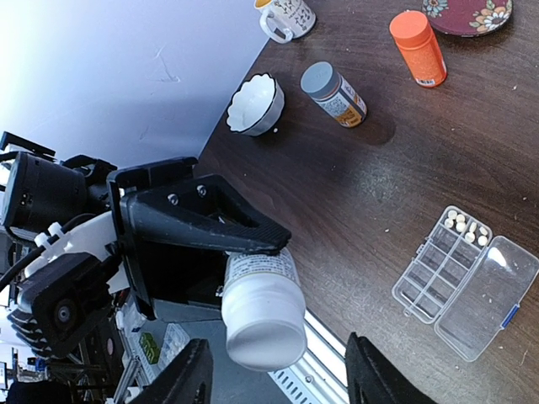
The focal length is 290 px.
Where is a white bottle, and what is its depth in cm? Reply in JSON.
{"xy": [263, 310], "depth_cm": 8.9}
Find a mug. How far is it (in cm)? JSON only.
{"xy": [292, 17], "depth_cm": 52.3}
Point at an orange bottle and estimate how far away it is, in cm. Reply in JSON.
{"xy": [410, 29], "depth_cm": 27.4}
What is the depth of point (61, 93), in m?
0.49
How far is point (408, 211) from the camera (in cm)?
33.4
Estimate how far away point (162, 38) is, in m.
0.57
